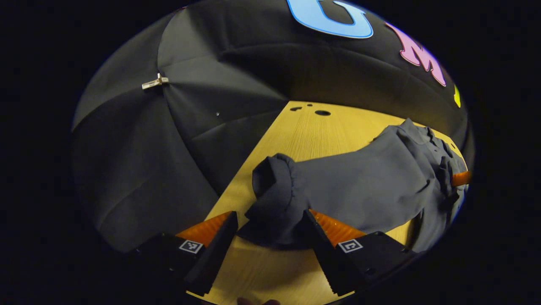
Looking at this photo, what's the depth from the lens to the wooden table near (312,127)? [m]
Around 0.323 m.
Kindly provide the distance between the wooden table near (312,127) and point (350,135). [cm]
Estimated: 9.8 cm.
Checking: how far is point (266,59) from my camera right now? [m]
About 0.349 m from the camera.
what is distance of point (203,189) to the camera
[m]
0.471 m, roughly.
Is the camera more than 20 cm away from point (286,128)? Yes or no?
Yes.
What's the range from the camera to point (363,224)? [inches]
Maybe 4.5 in.
